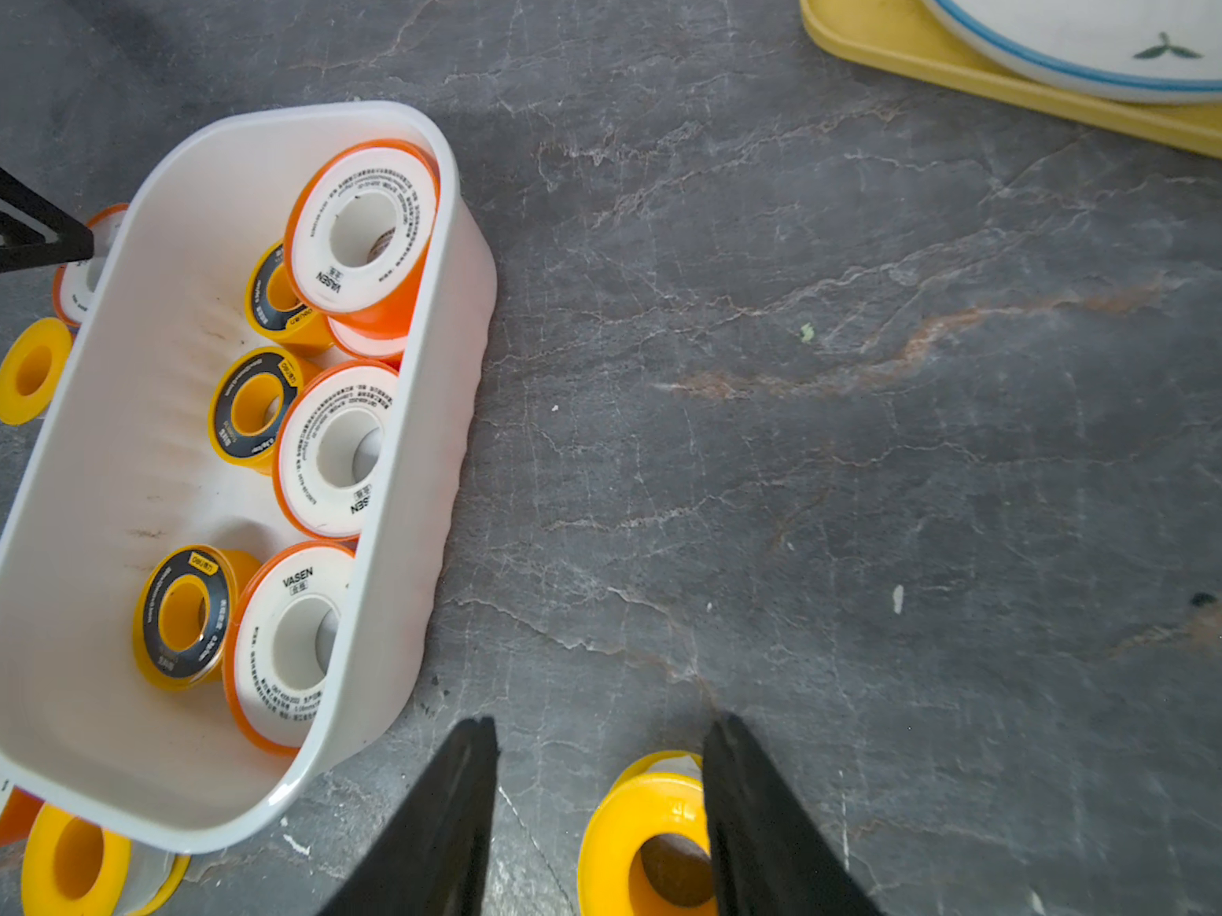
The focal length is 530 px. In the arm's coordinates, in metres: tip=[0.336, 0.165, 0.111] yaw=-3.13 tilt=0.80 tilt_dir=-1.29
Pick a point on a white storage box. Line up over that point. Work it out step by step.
White storage box: pixel (138, 756)
Spot straight below the gripper: (675, 682)
Offset right in the picture: about -0.195 m
Offset up in the picture: about -0.029 m
Picture right, in the arm's axes = (cos(yaw), sin(yaw)) = (cos(-3.13), sin(-3.13)) = (-1.000, -0.012)
Picture up, in the arm's axes = (-sin(yaw), cos(yaw)) = (0.012, -1.000)
Move = offset right * picture right + offset up * picture up = -0.195 * (-1.000, -0.012) + (-0.029) * (0.012, -1.000) = (0.195, 0.031) m
New position = tip + move = (0.336, 0.165) + (0.195, 0.031) = (0.531, 0.196) m
Distance to move = sqrt(0.195^2 + 0.031^2) = 0.197 m
Lined up before the move (within 0.02 m)? 0.197 >= 0.02, so no
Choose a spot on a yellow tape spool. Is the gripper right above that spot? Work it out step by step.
Yellow tape spool: pixel (33, 363)
Spot straight below the gripper: (675, 682)
Offset right in the picture: about -0.348 m
Offset up in the picture: about 0.142 m
Picture right, in the arm's axes = (cos(yaw), sin(yaw)) = (cos(-3.13), sin(-3.13)) = (-1.000, -0.012)
Picture up, in the arm's axes = (-sin(yaw), cos(yaw)) = (0.012, -1.000)
Move = offset right * picture right + offset up * picture up = -0.348 * (-1.000, -0.012) + 0.142 * (0.012, -1.000) = (0.350, -0.138) m
New position = tip + move = (0.336, 0.165) + (0.350, -0.138) = (0.686, 0.027) m
Distance to move = sqrt(0.350^2 + (-0.138)^2) = 0.376 m
Lined up (within 0.02 m)? 0.376 >= 0.02, so no
